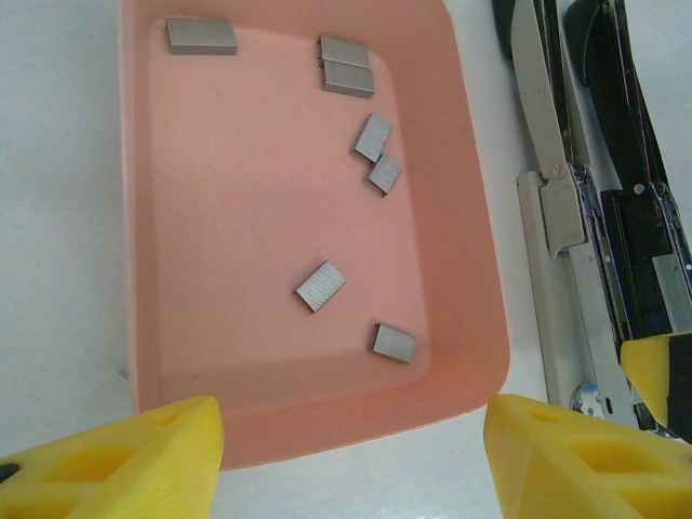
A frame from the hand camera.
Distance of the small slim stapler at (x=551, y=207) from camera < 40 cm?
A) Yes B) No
A)
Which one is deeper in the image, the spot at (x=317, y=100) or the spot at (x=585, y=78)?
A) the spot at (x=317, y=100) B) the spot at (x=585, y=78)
B)
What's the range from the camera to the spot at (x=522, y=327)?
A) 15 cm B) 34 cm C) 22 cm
C)
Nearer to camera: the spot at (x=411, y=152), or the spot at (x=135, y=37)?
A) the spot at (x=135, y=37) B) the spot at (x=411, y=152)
A)
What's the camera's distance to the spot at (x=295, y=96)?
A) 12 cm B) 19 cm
B)
